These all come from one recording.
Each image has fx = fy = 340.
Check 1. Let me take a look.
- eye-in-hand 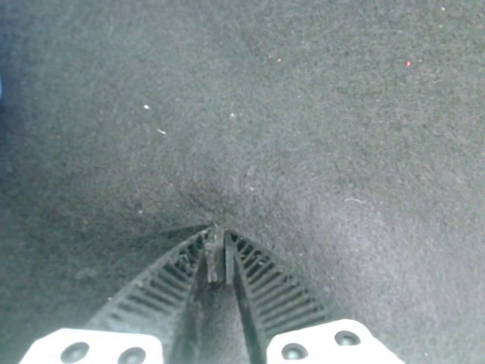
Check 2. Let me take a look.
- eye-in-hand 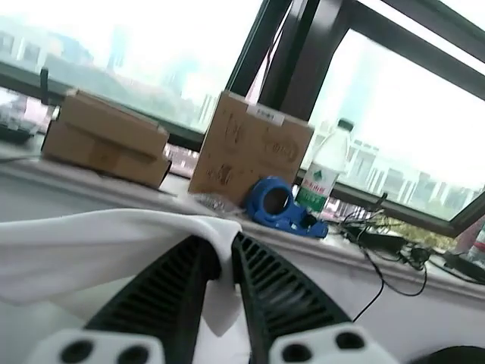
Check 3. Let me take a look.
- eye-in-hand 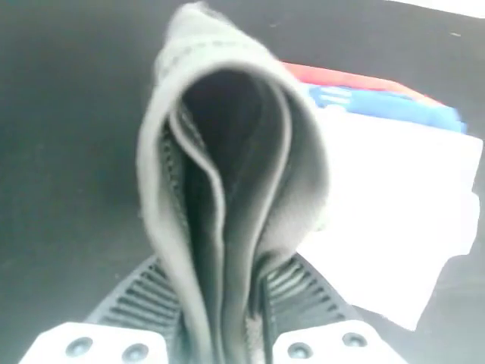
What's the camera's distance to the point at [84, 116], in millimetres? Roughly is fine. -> 314
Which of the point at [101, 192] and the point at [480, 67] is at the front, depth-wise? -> point at [101, 192]
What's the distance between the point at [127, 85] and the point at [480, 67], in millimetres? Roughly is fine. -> 371
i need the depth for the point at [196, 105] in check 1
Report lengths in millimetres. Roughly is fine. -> 151
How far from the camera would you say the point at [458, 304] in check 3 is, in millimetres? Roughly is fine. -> 323
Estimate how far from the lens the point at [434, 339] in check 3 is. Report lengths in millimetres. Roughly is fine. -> 316
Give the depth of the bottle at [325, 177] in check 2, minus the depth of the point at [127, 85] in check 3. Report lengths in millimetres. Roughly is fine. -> 298
